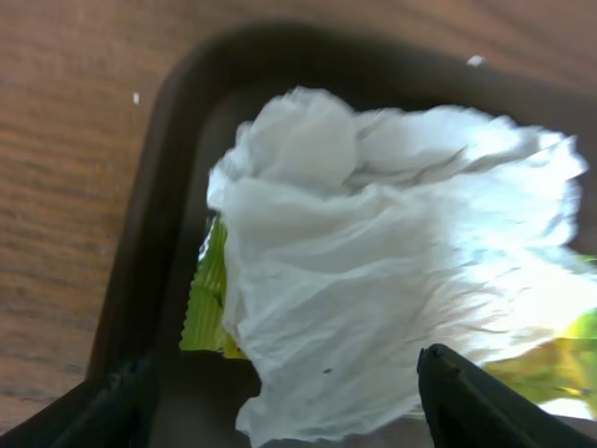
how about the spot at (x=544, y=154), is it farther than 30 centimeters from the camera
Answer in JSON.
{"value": false}

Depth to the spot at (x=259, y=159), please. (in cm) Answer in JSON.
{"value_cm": 12.2}

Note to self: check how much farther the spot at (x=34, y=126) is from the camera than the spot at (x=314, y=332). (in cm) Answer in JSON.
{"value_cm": 2.4}

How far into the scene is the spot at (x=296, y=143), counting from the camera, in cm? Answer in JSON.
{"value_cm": 12.4}

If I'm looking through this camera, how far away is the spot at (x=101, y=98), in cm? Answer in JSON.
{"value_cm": 14.0}

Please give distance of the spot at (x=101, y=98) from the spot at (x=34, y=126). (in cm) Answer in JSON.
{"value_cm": 2.4}

